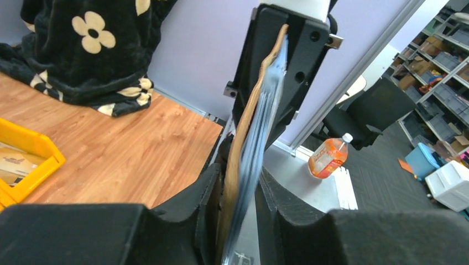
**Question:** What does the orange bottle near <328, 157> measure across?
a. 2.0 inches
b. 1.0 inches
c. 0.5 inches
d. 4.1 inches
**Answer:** d

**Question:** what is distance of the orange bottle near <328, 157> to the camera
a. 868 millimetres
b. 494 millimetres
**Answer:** a

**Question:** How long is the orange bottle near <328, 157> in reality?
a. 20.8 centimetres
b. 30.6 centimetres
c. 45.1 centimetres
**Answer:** a

